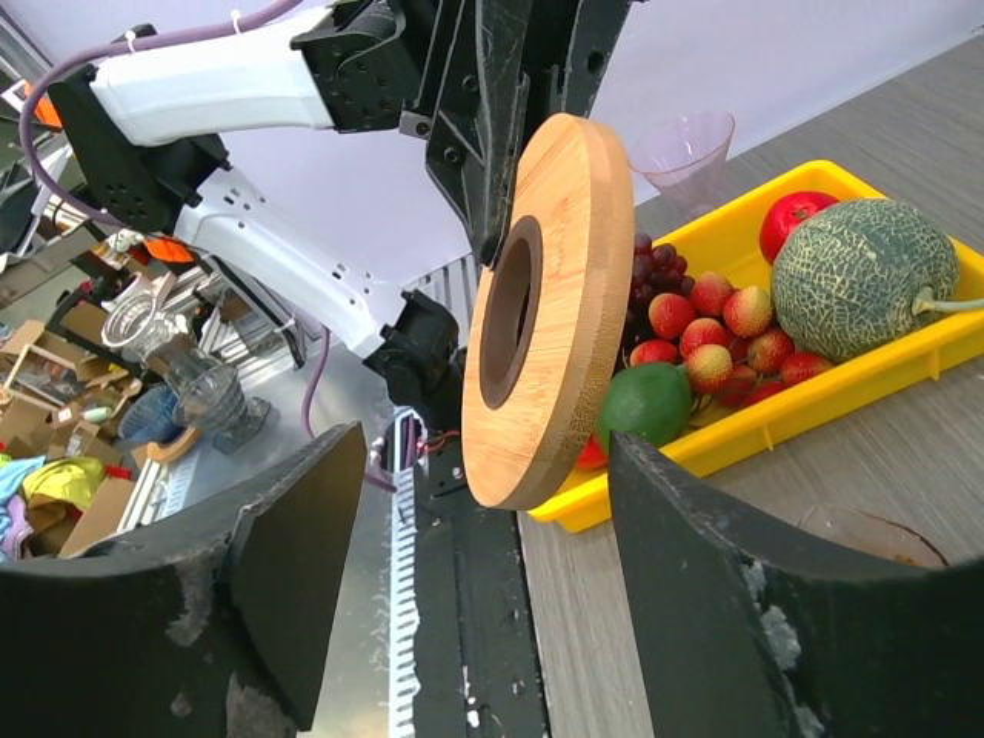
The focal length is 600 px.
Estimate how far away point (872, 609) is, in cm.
4.8
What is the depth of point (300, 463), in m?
0.113
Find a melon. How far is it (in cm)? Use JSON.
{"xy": [863, 272], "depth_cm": 39.7}
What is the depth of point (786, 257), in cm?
44.4
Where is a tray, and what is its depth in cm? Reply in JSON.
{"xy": [718, 242], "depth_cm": 59.4}
